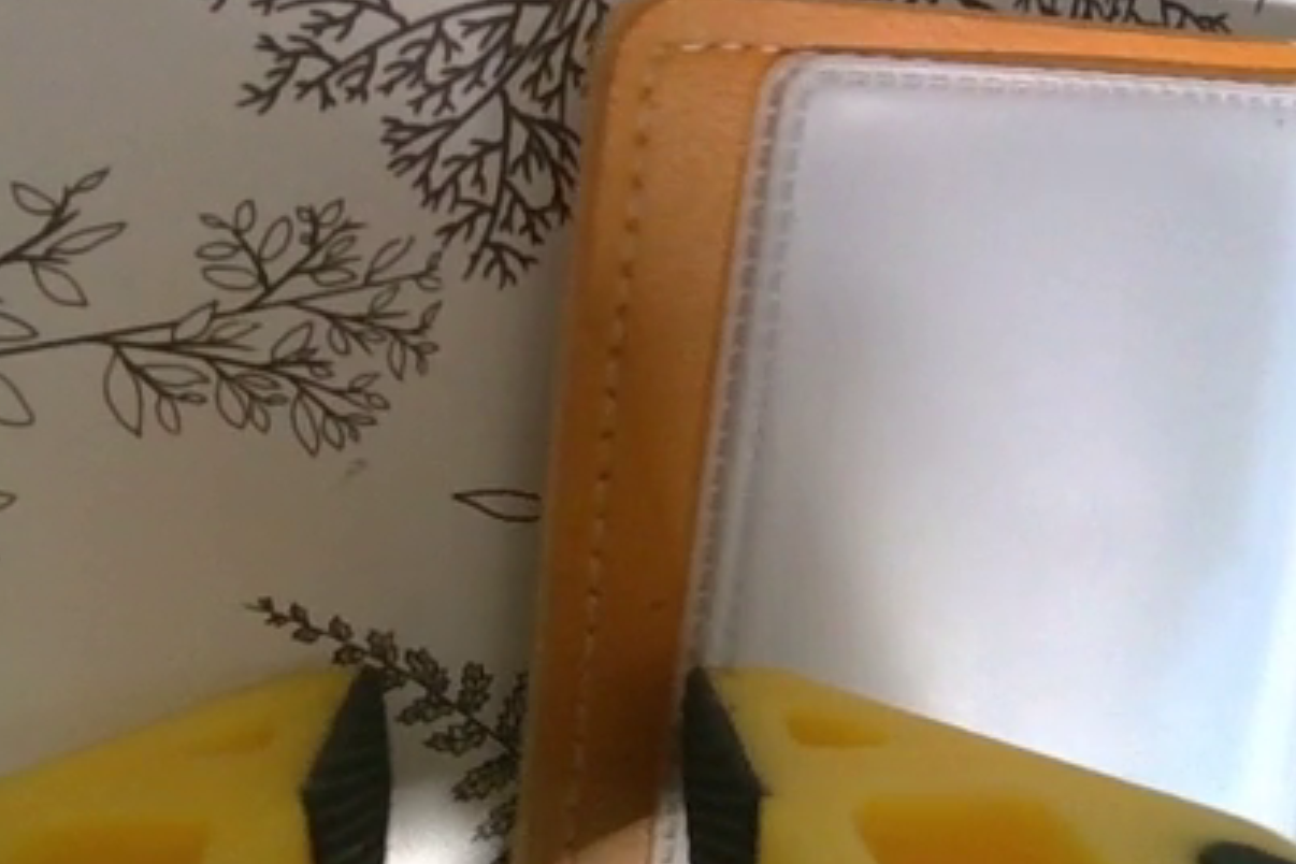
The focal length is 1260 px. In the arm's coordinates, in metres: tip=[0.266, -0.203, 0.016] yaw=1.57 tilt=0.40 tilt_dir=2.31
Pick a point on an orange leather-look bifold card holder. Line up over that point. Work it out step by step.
Orange leather-look bifold card holder: pixel (1007, 356)
Going straight down, the gripper lands at: (538, 722)
Gap right in the image ≈ 0.039 m
Gap up in the image ≈ 0.025 m
Image right, in the arm's axes = (cos(yaw), sin(yaw)) = (cos(1.57), sin(1.57)) = (0.001, 1.000)
Image up, in the arm's axes = (-sin(yaw), cos(yaw)) = (-1.000, 0.001)
Move = gap right × image right + gap up × image up = 0.039 × (0.001, 1.000) + 0.025 × (-1.000, 0.001) = (-0.025, 0.039) m
New position = tip + move = (0.266, -0.203) + (-0.025, 0.039) = (0.241, -0.164) m
Length of the move = √((-0.025)² + 0.039²) = 0.046 m
Lined up before the move (within 0.02 m)? 0.046 ≥ 0.02, so no
